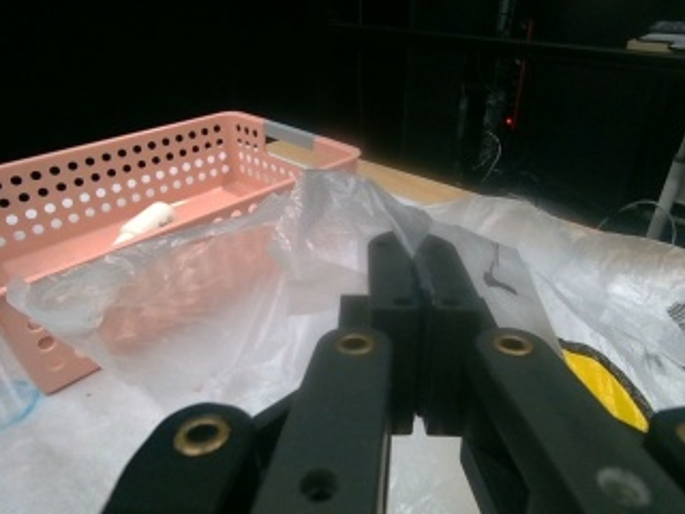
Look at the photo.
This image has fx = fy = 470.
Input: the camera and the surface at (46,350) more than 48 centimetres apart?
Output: no
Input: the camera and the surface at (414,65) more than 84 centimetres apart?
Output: yes
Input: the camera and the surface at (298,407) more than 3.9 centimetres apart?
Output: yes
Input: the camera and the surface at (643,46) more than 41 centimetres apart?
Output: yes
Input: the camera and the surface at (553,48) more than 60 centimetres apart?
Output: yes
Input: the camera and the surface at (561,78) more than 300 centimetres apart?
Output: no
